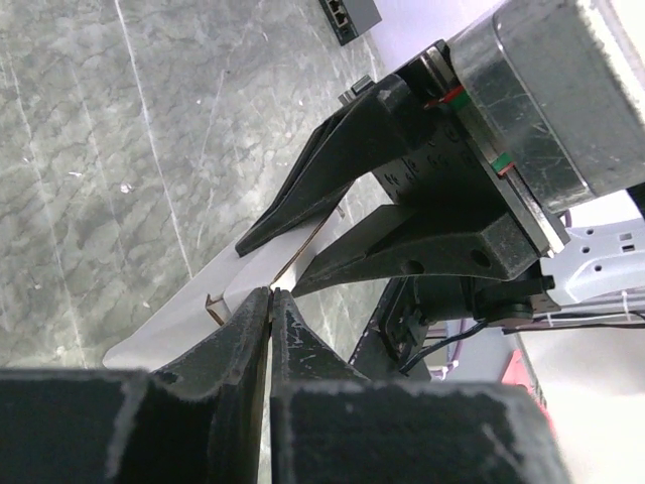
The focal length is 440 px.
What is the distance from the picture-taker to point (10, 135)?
20.1 centimetres

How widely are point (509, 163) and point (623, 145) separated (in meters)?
0.06

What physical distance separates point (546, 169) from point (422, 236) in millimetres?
78

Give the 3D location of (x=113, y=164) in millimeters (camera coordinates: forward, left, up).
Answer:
(243, 121, 45)

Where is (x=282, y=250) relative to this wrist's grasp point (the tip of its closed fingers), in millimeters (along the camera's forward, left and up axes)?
(38, 0, 15)

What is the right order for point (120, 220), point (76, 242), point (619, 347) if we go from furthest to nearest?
point (619, 347)
point (120, 220)
point (76, 242)

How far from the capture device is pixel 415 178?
7.14 inches

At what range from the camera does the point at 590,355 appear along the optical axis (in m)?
0.99

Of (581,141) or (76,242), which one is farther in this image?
(76,242)

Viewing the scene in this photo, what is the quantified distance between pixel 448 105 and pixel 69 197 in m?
0.19

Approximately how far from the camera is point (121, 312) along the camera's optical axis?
0.751ft

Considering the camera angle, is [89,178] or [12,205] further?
[89,178]

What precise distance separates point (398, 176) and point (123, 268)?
6.14 inches

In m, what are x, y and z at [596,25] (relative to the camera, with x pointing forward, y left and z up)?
(0.073, -0.044, 0.035)

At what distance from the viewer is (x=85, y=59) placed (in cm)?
24.3

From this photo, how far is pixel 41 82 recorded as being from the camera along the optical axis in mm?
219

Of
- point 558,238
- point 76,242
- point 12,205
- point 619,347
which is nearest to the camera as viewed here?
point 558,238

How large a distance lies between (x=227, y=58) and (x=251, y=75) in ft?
0.09

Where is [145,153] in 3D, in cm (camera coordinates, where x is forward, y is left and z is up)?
(26.3, 11.0, 5.5)

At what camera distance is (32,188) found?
0.20 metres

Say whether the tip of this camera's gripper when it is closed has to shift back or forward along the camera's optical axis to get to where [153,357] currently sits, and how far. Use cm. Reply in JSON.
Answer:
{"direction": "forward", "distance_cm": 3.8}

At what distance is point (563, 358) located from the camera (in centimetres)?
100.7

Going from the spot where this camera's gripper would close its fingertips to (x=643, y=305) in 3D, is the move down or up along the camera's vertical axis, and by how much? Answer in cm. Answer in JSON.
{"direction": "down", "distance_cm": 7.8}

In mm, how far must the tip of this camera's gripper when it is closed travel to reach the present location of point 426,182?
76

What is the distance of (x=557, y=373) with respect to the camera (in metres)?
1.02

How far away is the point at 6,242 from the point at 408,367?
384mm
